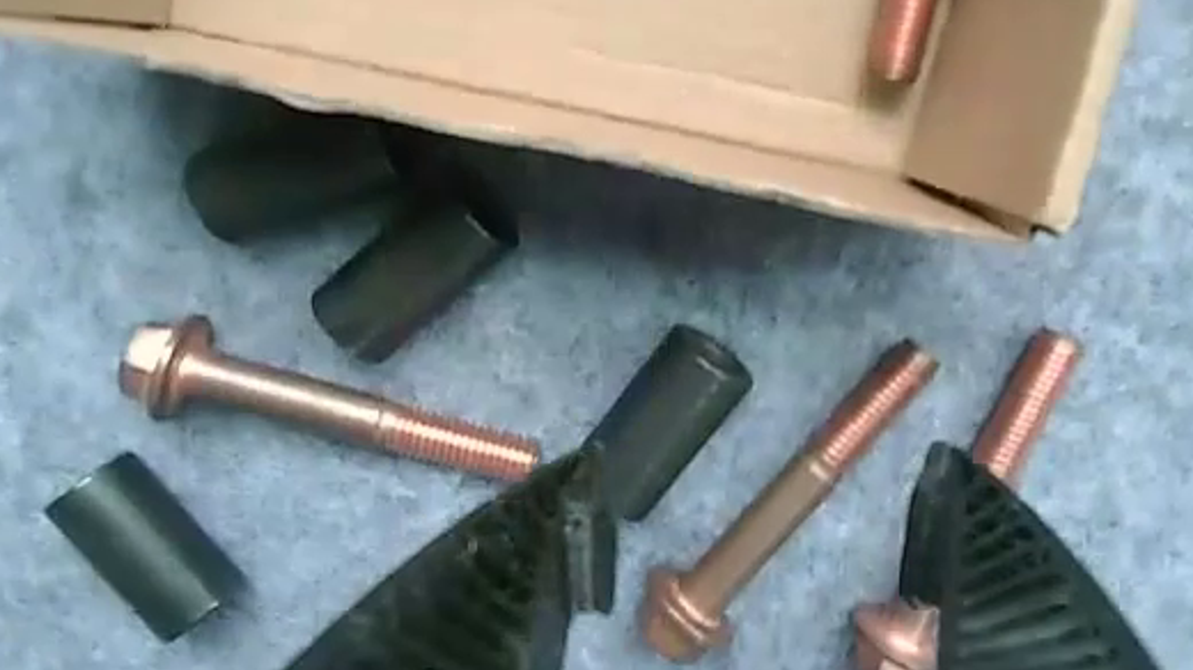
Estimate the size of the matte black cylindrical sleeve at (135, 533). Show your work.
Actual size ≈ 3.2 cm
Opposite edges: (86, 478), (206, 614)
Size in pixels = √((206 − 86)² + (614 − 478)²) = 181 px
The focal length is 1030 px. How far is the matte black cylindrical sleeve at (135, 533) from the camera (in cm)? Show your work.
Depth = focal length × actual size ÷ size in pixels = 1030 × 3.2 ÷ 181 = 18.2 cm
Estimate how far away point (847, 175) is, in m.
0.17
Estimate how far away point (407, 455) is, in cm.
19.3
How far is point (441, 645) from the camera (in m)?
0.09
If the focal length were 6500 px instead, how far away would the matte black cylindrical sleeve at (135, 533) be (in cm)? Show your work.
Depth = focal length × actual size ÷ size in pixels = 6500 × 3.2 ÷ 181 = 114.9 cm
